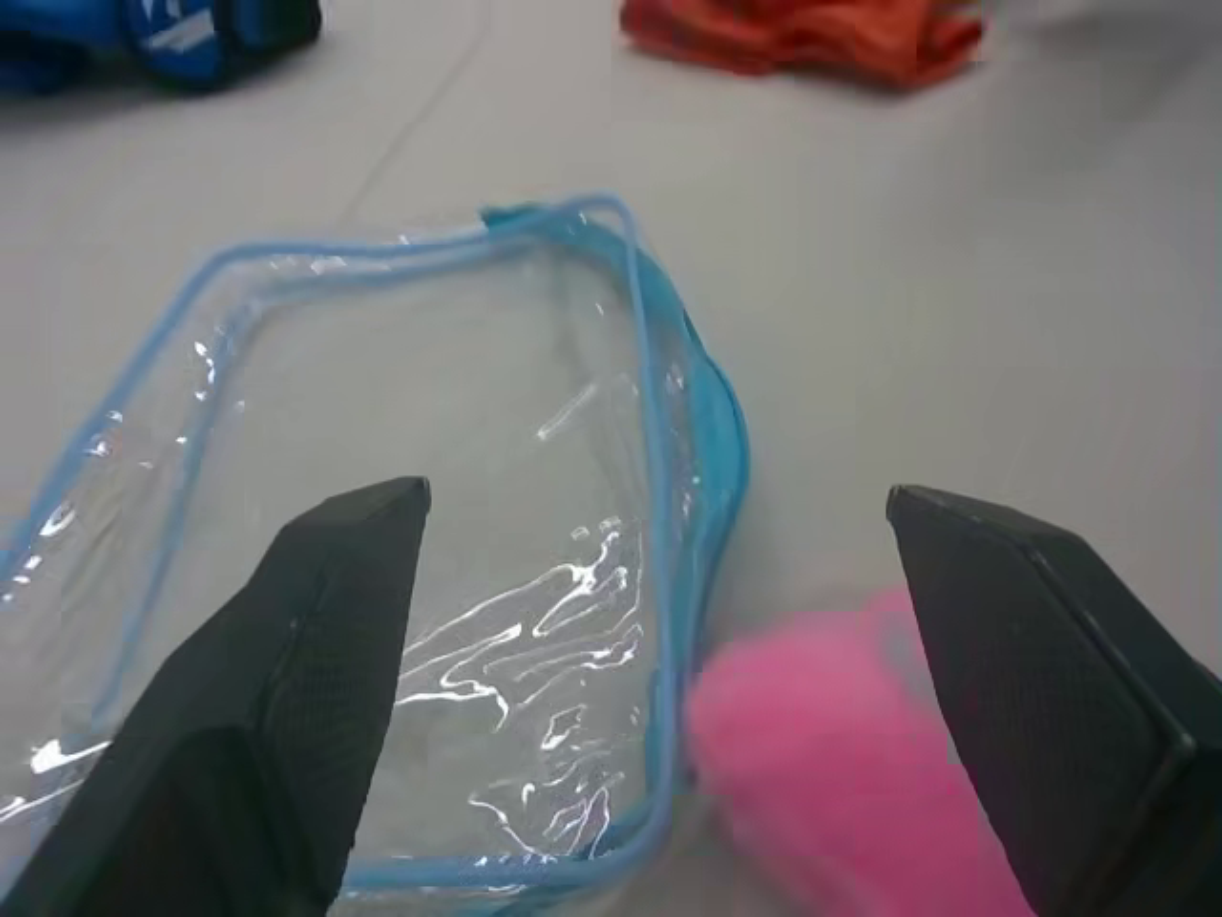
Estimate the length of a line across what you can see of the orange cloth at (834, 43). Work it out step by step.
Actual span ≈ 18.8 cm
Edge pixels: (636, 43), (976, 43)
Apparent span = 976 - 636 = 340 px
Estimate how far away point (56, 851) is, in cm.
5.0
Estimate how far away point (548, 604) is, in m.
0.200
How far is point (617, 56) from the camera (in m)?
0.443
